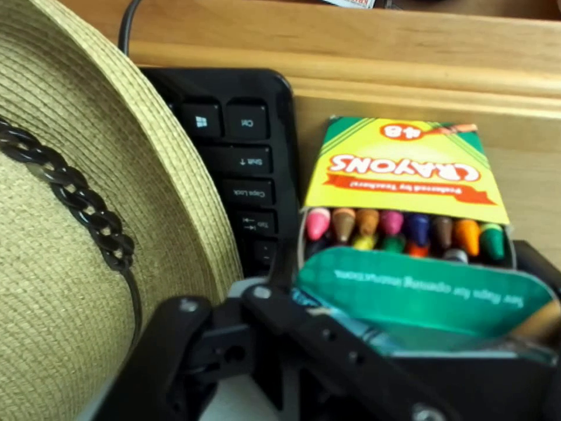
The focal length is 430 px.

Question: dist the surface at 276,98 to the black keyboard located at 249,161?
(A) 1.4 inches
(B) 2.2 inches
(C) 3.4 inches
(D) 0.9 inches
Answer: A

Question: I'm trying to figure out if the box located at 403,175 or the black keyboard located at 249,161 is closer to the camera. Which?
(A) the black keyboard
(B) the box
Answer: B

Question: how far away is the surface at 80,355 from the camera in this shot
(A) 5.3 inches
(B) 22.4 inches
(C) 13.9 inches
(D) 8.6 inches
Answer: D

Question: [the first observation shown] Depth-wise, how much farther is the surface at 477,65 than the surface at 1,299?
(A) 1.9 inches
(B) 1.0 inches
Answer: A

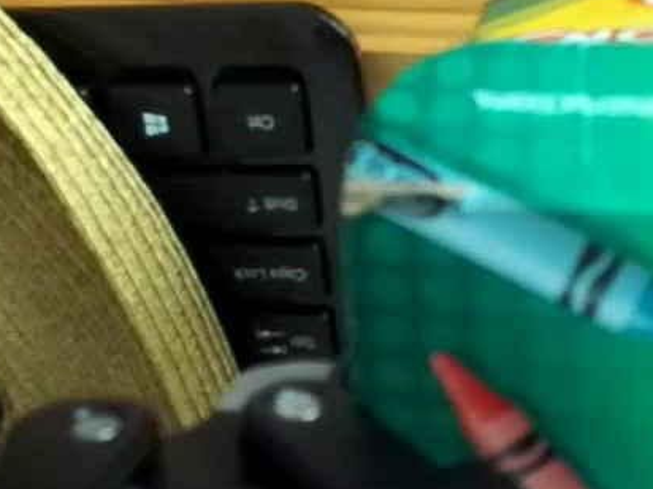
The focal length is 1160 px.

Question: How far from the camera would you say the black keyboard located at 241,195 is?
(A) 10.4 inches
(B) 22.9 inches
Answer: A

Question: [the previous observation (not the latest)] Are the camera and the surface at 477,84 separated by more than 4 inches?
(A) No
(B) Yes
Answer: B

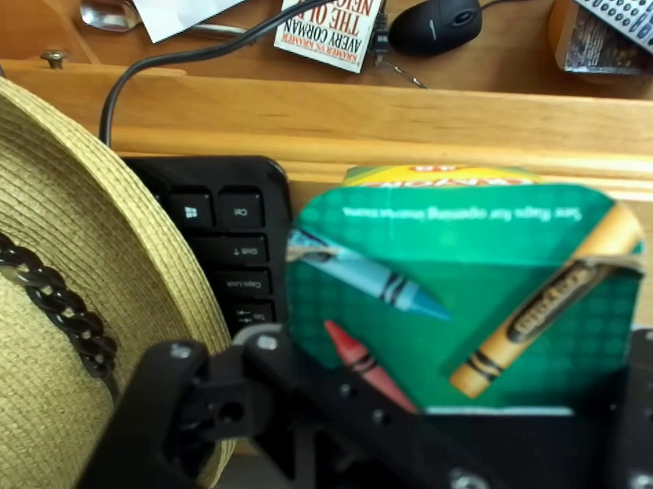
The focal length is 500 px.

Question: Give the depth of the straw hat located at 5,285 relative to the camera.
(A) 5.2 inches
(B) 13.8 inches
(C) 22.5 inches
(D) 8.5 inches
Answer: D

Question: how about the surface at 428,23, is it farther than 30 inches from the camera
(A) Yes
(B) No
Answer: B

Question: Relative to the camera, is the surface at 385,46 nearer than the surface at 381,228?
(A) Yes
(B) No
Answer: B

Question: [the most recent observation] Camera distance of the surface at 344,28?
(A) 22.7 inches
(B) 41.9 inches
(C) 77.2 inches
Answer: A

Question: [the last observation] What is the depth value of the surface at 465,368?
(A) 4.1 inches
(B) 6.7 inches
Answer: A

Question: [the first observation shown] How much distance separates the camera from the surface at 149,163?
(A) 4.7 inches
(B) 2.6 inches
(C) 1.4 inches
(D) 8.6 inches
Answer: D

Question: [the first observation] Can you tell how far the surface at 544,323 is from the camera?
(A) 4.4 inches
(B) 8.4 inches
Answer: A

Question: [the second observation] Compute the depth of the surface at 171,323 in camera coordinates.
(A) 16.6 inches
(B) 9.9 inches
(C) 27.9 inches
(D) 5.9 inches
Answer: B

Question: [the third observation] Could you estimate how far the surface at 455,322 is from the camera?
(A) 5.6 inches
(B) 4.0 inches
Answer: B

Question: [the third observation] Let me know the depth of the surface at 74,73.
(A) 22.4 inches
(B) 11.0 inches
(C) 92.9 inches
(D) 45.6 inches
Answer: B

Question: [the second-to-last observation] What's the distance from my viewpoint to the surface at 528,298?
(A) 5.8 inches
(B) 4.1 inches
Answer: B

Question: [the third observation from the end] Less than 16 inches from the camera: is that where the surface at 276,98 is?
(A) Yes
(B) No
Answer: A

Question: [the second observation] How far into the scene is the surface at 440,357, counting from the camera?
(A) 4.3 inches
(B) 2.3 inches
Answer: A

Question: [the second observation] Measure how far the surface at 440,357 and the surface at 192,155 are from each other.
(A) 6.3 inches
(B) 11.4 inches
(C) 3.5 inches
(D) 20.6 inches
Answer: A

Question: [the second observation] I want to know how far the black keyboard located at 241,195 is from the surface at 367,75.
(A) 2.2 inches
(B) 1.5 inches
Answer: B

